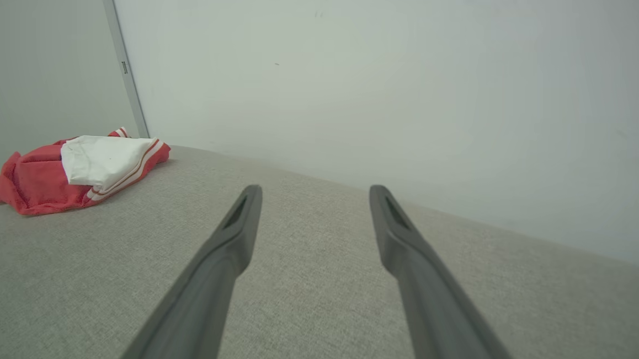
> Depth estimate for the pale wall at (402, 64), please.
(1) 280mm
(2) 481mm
2
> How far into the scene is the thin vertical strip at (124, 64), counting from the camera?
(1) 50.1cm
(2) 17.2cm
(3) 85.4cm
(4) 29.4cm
3
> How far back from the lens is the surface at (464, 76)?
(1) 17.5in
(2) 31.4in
1
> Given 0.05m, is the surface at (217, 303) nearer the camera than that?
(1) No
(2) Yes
1
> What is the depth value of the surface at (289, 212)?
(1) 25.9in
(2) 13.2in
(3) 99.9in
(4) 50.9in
2
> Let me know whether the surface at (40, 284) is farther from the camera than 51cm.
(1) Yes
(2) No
2
